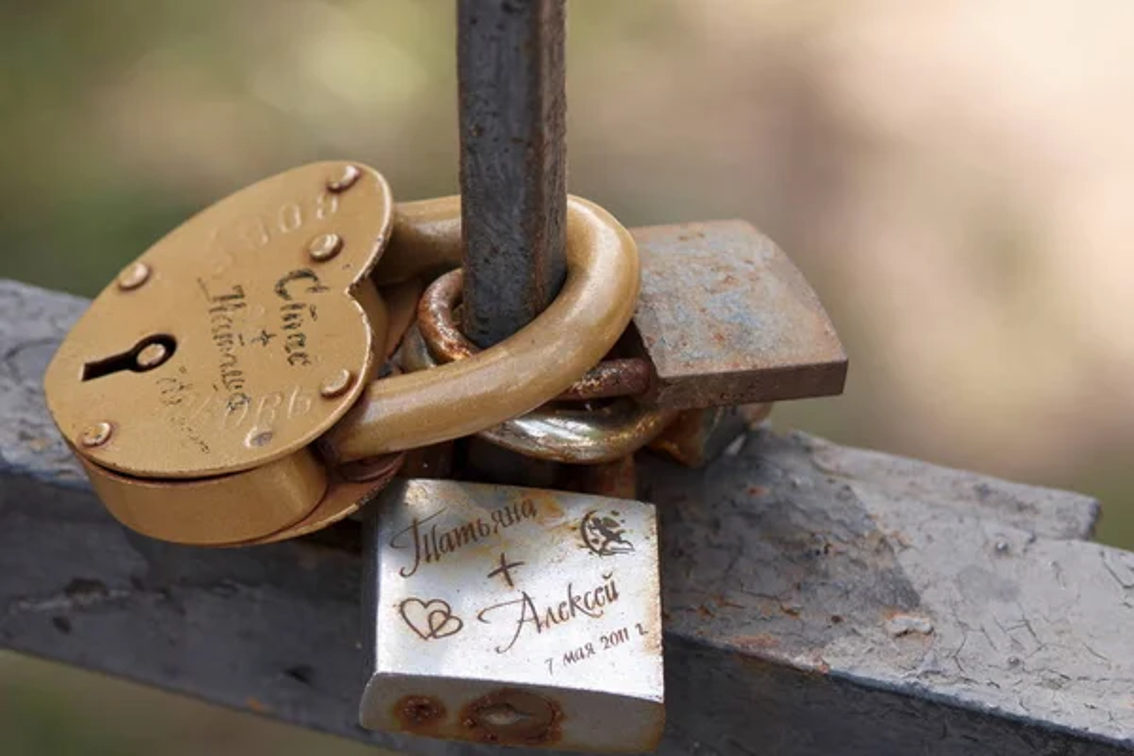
Guess the length of the padlock shackle seen at [509, 360]. Round it. Tell me briefly.
Estimated 6 cm.
open gripper how much for the brass padlock seen at [301, 356]? Round it. Tell me briefly.
Around 6 cm, I'd say.
I'd like to know the width of the padlock shackle seen at [509, 360]. Round it. Tell me briefly.
Looks like 4 cm.
Planning a pinch grasp: is the silver rectangular padlock seen at [515, 617] narrower than the 3 cm finger gap?
no
Quick check: how far is the padlock shackle seen at [509, 360] from the silver rectangular padlock seen at [515, 617]? Round it. Tell me briefly.
Just about 4 cm.
Camera-to-padlock shackle seen at [509, 360] range? Round it. Answer in a sentence.
The camera is 36 cm from the padlock shackle seen at [509, 360].
Quick question, how long is the brass padlock seen at [301, 356]? Round it. Tell me briefly.
Around 10 cm, longest side.
distance camera the silver rectangular padlock seen at [515, 617]
Round it. Tell me briefly.
Roughly 36 cm.
